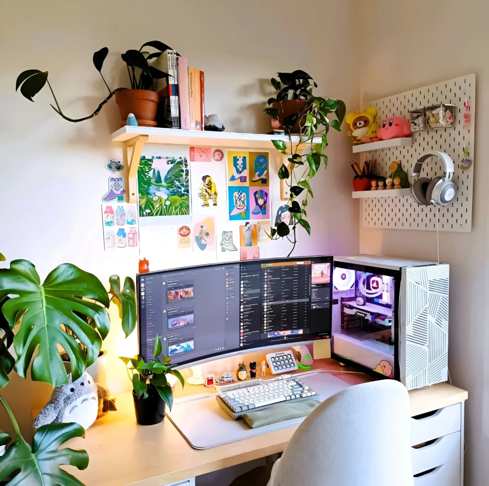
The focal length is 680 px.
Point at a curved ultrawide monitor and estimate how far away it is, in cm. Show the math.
Pixel: (235, 307)
Opposite edges: (140, 320), (332, 294)
Span in the image = sqrt((332 - 140)^2 + (320 - 294)^2) = 194 px
Physical span: about 72.2 cm
Depth = focal length * physical span / span in the image = 680 * 72.2 / 194 = 253.1 cm
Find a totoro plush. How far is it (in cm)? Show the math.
Pixel: (73, 402)
Opposite edges: (34, 424), (103, 387)
Span in the image = sqrt((103 - 34)^2 + (424 - 387)^2) = 78 px
Physical span: about 25.8 cm
Depth = focal length * physical span / span in the image = 680 * 25.8 / 78 = 224.9 cm
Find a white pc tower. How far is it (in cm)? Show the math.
Pixel: (392, 317)
Opposite edges: (350, 257), (437, 382)
Span in the image = sqrt((437 - 350)^2 + (382 - 257)^2) = 152 px
Physical span: about 57.1 cm
Depth = focal length * physical span / span in the image = 680 * 57.1 / 152 = 255.4 cm
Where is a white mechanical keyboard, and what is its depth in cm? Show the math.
Pixel: (261, 394)
Opposite edges: (217, 401), (313, 390)
Span in the image = sqrt((313 - 217)^2 + (401 - 390)^2) = 97 px
Physical span: about 34.3 cm
Depth = focal length * physical span / span in the image = 680 * 34.3 / 97 = 240.5 cm
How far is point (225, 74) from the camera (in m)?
2.674
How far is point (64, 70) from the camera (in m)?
2.376
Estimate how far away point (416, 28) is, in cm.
269.6
